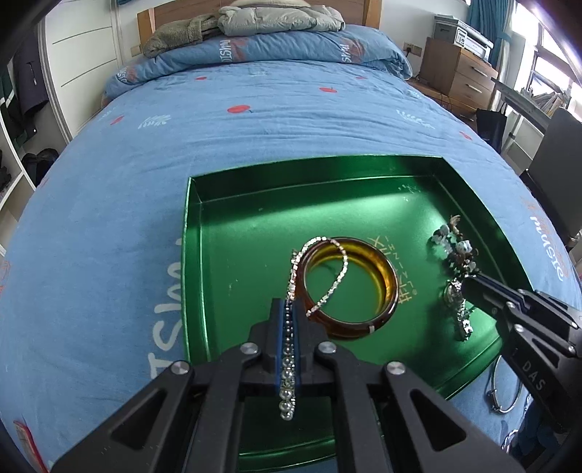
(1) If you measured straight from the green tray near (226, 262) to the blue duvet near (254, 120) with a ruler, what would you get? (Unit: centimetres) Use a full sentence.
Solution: A straight line from the green tray near (226, 262) to the blue duvet near (254, 120) would be 25.8 centimeters long.
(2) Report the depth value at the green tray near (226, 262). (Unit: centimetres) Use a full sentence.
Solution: From the lens, the green tray near (226, 262) is about 16.9 centimeters away.
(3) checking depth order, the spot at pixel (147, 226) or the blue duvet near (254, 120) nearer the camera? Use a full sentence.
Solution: Of the blue duvet near (254, 120) and the spot at pixel (147, 226), the one nearer the lens is the spot at pixel (147, 226).
